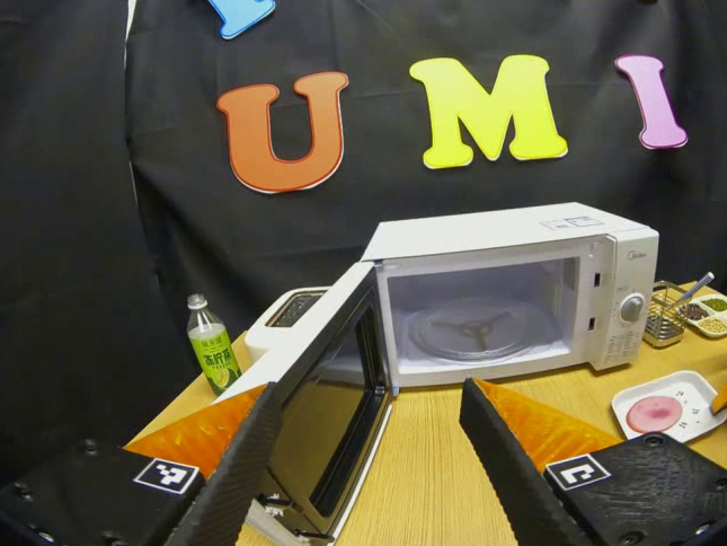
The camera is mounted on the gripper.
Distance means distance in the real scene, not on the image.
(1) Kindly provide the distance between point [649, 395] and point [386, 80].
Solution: 82.1 centimetres
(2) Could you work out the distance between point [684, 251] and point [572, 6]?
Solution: 78.4 centimetres
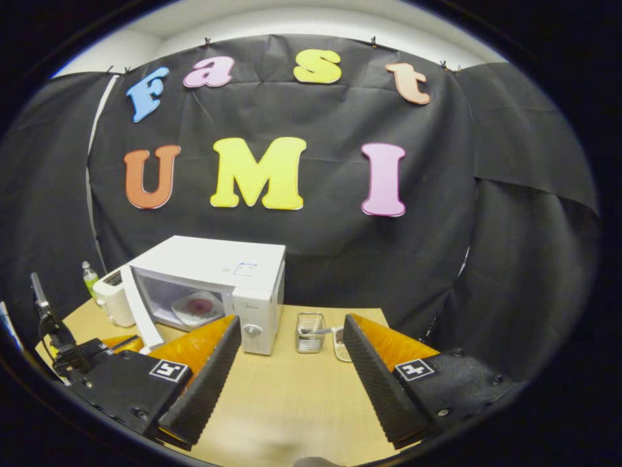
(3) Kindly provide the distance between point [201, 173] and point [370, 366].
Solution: 82.2 centimetres
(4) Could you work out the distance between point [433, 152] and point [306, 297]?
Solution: 86.8 centimetres
